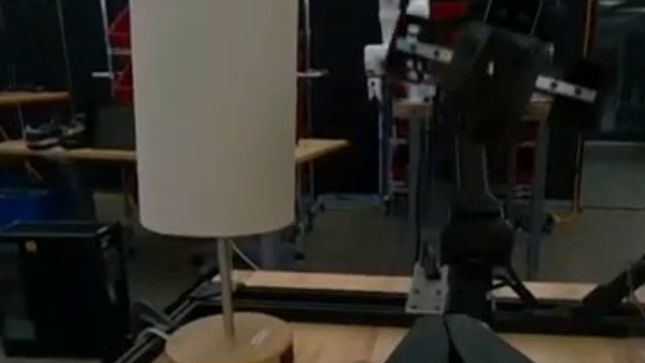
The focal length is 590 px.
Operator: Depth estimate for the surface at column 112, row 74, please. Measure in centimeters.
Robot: 368 cm, roughly.
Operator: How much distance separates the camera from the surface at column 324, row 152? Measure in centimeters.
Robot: Around 298 cm.
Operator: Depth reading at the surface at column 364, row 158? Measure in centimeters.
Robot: The camera is 393 cm from the surface at column 364, row 158.
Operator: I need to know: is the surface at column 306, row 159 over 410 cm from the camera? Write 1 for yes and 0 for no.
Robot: 0
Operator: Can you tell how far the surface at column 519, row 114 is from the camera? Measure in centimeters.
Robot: Maybe 48 cm.
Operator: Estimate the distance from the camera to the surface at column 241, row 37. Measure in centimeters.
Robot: I'd estimate 55 cm.
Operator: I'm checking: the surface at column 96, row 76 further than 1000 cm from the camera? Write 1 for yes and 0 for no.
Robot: 0
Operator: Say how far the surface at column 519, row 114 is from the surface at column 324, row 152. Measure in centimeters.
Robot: 250 cm or so.
